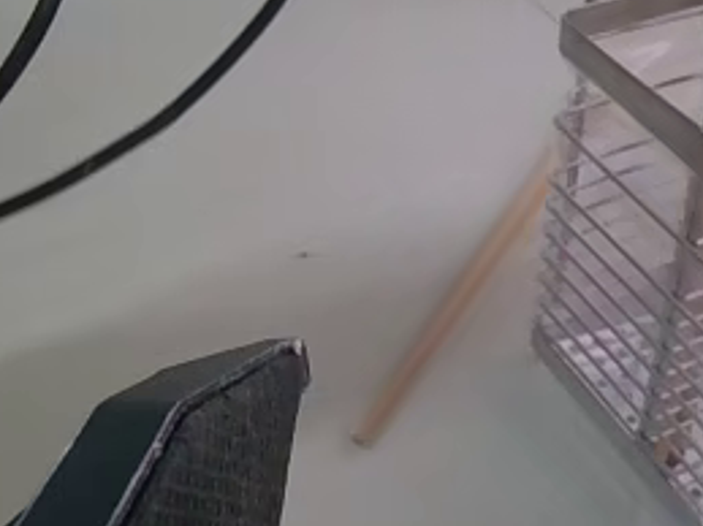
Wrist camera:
**Question:** depth of point (470, 329)
Answer in inches. Reply in plain English.
**Answer:** The estimated depth of point (470, 329) from the camera is 15.3 inches.

**Question:** depth of point (337, 342)
Answer in inches. Reply in plain English.
**Answer:** The estimated depth of point (337, 342) from the camera is 15.1 inches.

**Question:** depth of point (457, 239)
Answer in inches. Reply in plain English.
**Answer:** The estimated depth of point (457, 239) from the camera is 16.7 inches.

**Question:** depth of point (671, 318)
Answer in inches. Reply in plain English.
**Answer:** The estimated depth of point (671, 318) from the camera is 11.3 inches.

**Question:** depth of point (633, 66)
Answer in inches. Reply in plain English.
**Answer:** The estimated depth of point (633, 66) from the camera is 12.2 inches.

**Question:** depth of point (392, 332)
Answer in inches. Reply in plain English.
**Answer:** The estimated depth of point (392, 332) from the camera is 15.3 inches.

